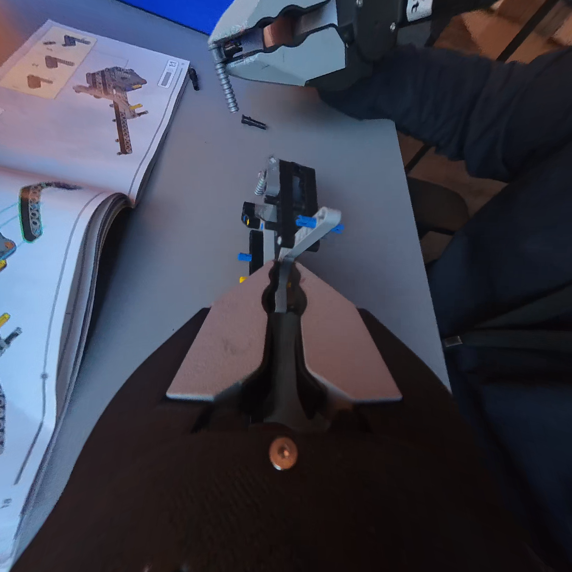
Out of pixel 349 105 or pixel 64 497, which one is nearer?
pixel 64 497

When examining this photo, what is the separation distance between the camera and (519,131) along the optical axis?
268mm

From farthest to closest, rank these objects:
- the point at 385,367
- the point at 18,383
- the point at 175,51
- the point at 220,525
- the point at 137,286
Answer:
the point at 175,51, the point at 137,286, the point at 18,383, the point at 385,367, the point at 220,525

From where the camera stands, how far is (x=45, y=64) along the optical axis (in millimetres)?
205

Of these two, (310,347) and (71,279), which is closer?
(310,347)

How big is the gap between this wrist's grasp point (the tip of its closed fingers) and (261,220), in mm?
40

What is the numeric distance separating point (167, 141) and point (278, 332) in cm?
19.1

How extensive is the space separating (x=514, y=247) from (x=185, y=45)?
0.40 m

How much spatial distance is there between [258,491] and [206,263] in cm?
14.8

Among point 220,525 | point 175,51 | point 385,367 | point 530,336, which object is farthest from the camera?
point 175,51

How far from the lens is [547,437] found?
0.16m

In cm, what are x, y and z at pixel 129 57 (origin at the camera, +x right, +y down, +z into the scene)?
(-15.3, -22.4, 23.5)

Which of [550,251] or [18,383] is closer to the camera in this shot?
[18,383]

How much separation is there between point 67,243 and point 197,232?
0.08 meters

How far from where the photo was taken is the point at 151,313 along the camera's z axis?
15.0cm

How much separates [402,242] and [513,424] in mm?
167

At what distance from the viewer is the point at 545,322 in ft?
0.61

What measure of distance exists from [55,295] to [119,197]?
2.77 inches

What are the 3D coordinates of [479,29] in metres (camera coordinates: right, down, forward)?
(2.729, -3.624, 3.384)

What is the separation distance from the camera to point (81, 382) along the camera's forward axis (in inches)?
5.00

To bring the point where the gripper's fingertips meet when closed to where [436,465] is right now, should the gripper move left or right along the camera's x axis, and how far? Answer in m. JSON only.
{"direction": "right", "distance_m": 0.033}

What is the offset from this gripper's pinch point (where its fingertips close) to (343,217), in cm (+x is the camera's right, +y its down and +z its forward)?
(5.5, -5.0, 7.4)

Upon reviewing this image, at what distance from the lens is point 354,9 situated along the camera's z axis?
6.87 inches

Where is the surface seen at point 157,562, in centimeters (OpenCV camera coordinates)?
(-2.0, 4.3, 3.7)

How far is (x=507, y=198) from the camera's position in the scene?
23.8 centimetres

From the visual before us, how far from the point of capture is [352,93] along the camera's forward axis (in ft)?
0.96

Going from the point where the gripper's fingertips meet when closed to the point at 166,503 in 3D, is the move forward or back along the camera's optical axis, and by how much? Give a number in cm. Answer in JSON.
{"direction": "back", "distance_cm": 10.9}
